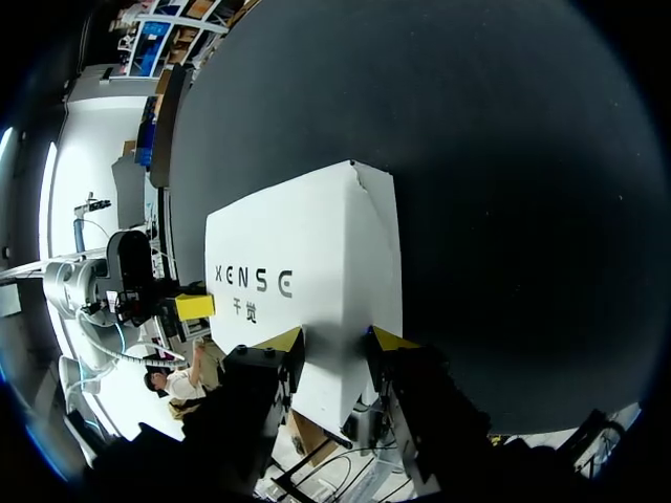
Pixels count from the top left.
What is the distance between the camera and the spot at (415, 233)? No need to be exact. 5 in
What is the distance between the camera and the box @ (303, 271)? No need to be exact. 4 in
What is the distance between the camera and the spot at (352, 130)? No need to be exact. 6 in
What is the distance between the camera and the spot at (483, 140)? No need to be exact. 4 in
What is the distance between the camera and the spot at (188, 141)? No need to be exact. 16 in
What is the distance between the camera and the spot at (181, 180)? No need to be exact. 18 in
